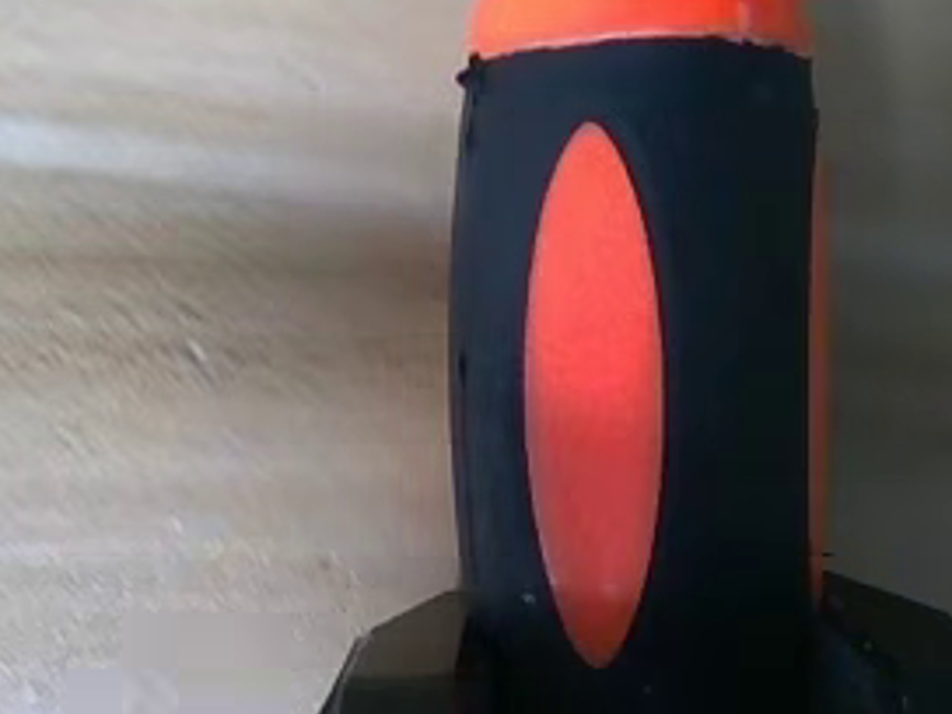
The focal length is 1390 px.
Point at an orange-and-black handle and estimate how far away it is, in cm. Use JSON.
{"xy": [635, 211], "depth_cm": 8.4}
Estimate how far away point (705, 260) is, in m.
0.084
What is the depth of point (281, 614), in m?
0.108
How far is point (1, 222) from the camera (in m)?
0.106
